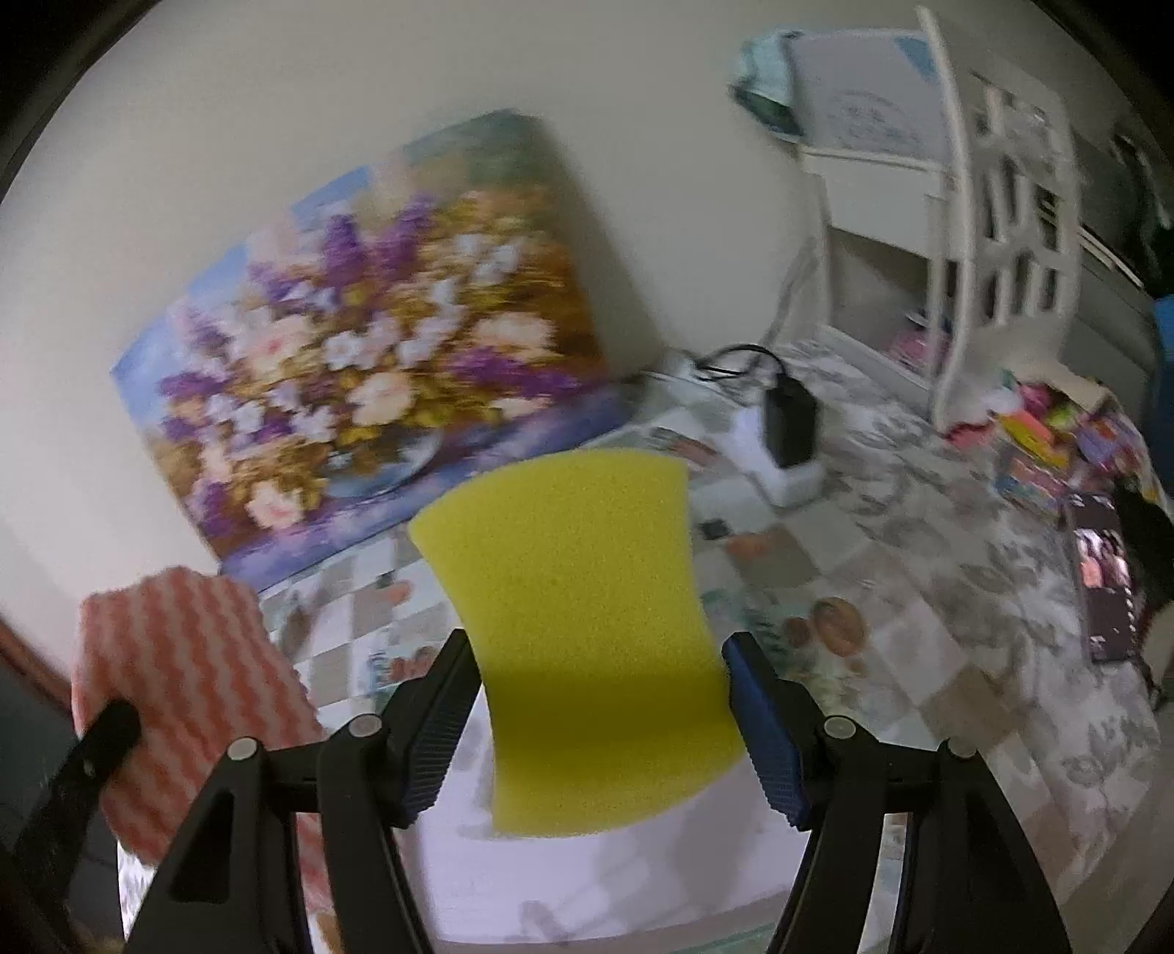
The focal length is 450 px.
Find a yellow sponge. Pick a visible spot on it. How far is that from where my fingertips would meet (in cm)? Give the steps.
Where the fingertips would meet: at (598, 641), depth ≈ 12.9 cm
Yellow sponge: at (560, 558), depth ≈ 10.5 cm
Ahead = object depth - fingertip depth = 10.5 - 12.9 = -2.4 cm
Right of the fingertips ≈ -0.9 cm
Down from the fingertips ≈ -2.7 cm
Total distance = √(ahead² + right² + down²) = √((-2.4)² + (-0.9)² + (-2.7)²) = 3.7 cm
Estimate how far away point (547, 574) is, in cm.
10.4
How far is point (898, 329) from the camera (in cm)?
58.7
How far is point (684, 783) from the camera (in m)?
0.096
